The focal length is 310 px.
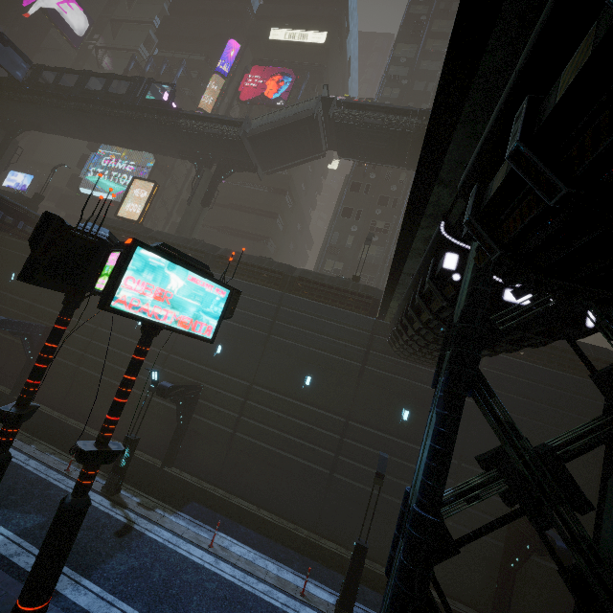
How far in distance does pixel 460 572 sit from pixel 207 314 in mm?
17486

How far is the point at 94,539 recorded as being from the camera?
1077 cm

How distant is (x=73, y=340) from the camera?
2120cm

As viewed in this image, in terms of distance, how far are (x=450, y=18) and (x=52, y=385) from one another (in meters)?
54.7

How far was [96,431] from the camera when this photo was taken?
63.2 ft

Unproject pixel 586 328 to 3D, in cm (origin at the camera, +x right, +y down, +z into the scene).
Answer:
(497, 38, 544)

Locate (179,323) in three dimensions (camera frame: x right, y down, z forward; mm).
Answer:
(-2894, 382, 6988)

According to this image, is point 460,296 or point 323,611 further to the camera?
point 323,611

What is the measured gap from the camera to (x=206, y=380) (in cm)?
1891

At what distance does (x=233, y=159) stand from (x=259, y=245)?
28.5 feet

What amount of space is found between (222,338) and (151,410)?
614cm

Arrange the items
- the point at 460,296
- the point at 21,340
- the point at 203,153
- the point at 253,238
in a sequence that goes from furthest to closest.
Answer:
the point at 253,238 → the point at 203,153 → the point at 21,340 → the point at 460,296

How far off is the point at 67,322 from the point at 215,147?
23953 mm

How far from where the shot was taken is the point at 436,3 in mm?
37281

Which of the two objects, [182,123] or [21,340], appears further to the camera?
[182,123]

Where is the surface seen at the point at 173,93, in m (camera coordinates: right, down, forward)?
(-11.35, -18.24, 26.23)

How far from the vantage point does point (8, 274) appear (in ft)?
78.4

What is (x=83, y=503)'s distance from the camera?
6.38 meters

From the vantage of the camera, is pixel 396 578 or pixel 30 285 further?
pixel 30 285

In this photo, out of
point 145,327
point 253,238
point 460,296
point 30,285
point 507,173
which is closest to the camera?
point 507,173

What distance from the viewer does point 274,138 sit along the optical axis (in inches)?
985

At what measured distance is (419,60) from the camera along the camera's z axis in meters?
35.7

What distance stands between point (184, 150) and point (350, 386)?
84.8 ft
